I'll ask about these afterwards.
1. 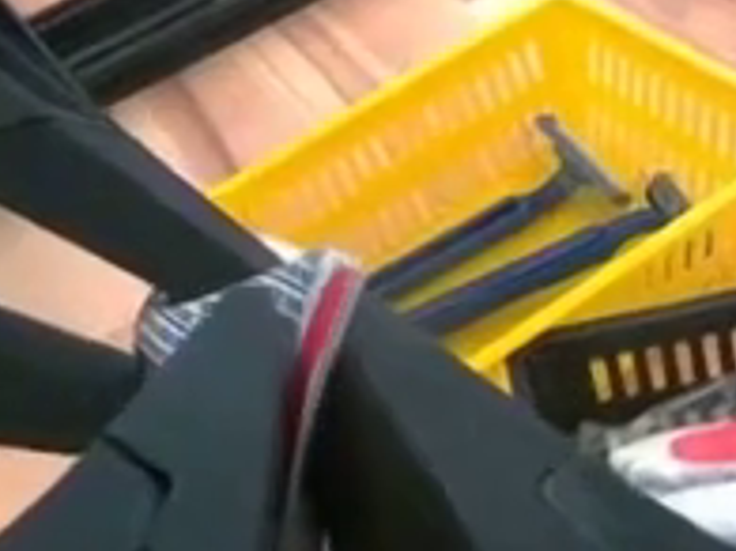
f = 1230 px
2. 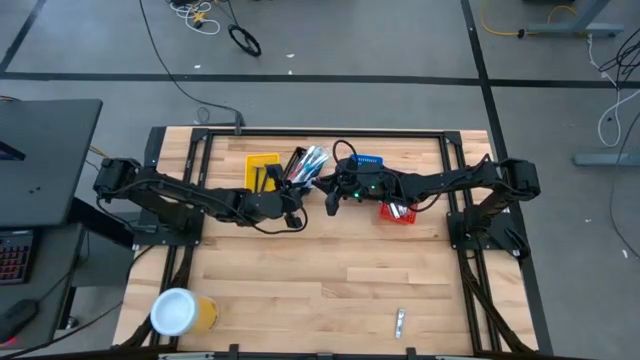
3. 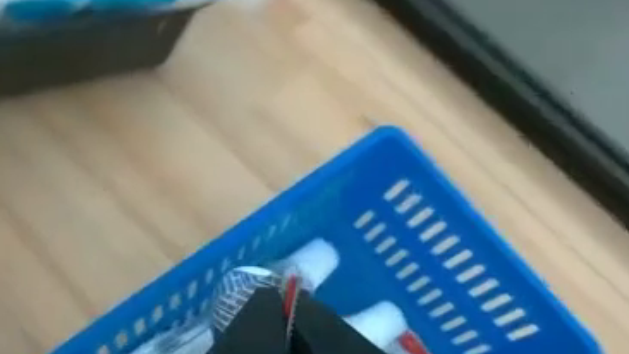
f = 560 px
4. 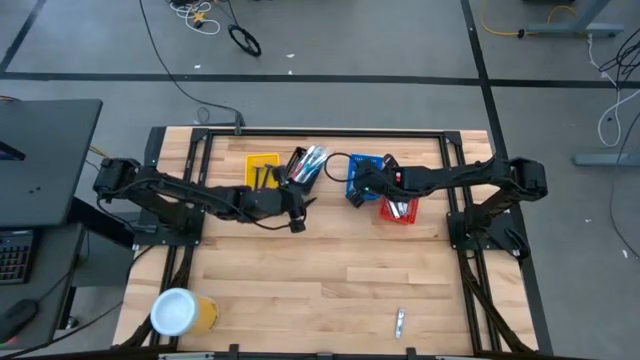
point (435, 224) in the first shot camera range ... 0.43 metres.
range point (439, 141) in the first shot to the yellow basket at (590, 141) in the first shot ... 0.05 metres.
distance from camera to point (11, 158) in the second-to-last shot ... 0.22 metres.
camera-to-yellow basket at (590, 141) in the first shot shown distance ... 0.43 metres.
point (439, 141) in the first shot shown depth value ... 0.42 metres.
